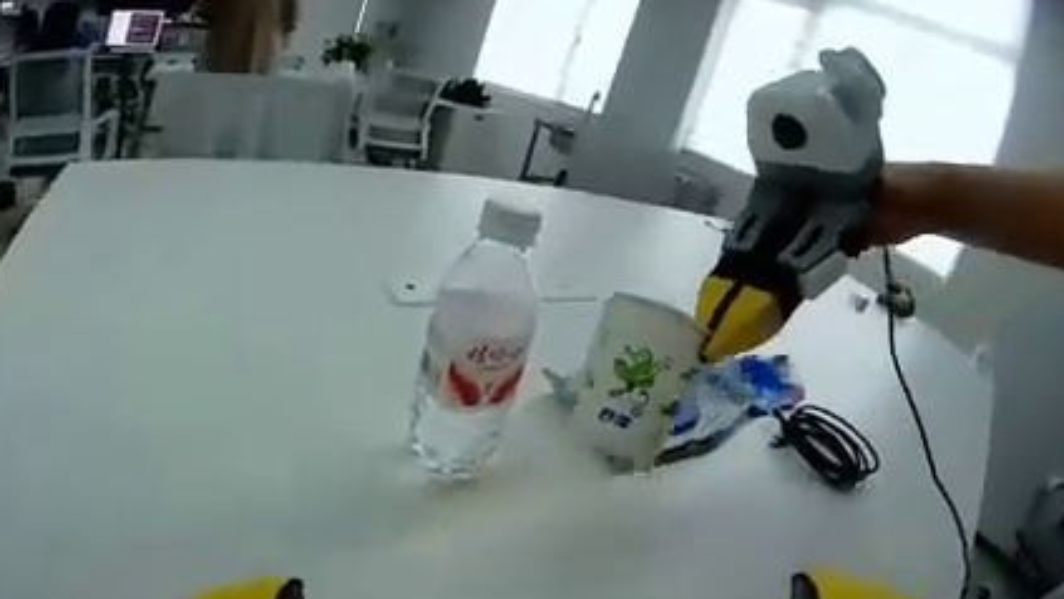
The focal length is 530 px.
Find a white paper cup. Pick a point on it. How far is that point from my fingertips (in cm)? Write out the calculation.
Where the fingertips would meet: pixel (537, 553), depth ≈ 12.4 cm
White paper cup: pixel (642, 361), depth ≈ 27.5 cm
Forward = object depth − fingertip depth = 27.5 − 12.4 = 15.1 cm
Right of the fingertips ≈ 5.2 cm
Down from the fingertips ≈ -4.4 cm
Distance = √(forward² + right² + down²) = √(15.1² + 5.2² + (-4.4)²) = 16.6 cm
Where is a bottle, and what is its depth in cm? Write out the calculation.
Location: (486, 315)
Opposite edges: (429, 327), (526, 353)
Size in the image = √((526 − 429)² + (353 − 327)²) = 100 px
True size ≈ 5.6 cm
Distance = focal length × true size ÷ size in the image = 530 × 5.6 ÷ 100 = 29.7 cm
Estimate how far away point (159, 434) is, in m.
0.267
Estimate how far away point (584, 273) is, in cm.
78.3
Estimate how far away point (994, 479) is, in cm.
173.2
